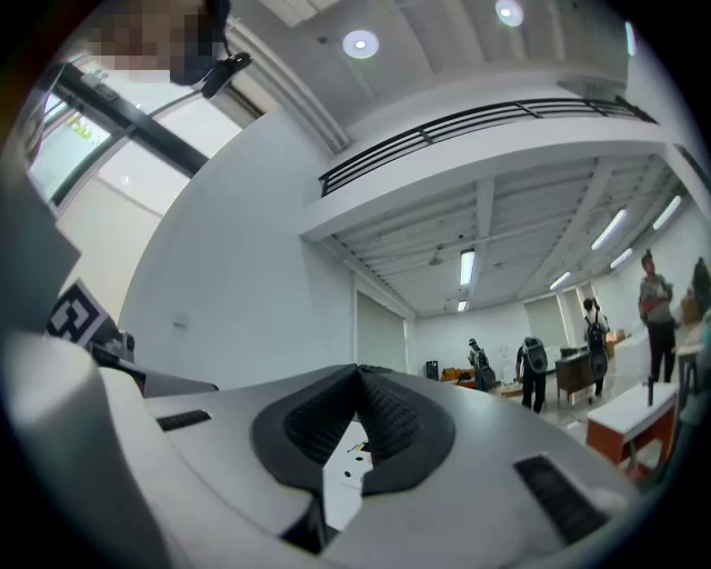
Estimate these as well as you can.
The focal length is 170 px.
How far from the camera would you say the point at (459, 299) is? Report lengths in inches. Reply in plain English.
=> In this image, the depth of the point at (459, 299) is roughly 182.3 in.
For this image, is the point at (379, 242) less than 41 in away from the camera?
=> Nope
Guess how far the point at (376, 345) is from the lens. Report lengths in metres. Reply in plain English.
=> From the lens, the point at (376, 345) is about 3.397 m away.
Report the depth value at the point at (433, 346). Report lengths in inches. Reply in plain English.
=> From the viewpoint of this photo, the point at (433, 346) is 219.2 in away.
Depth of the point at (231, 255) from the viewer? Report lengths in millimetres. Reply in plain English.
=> Measured from the camera, the point at (231, 255) is 1115 mm away.
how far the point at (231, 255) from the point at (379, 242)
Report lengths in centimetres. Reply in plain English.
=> Measured in 3D, the distance from the point at (231, 255) to the point at (379, 242) is 189.0 cm.
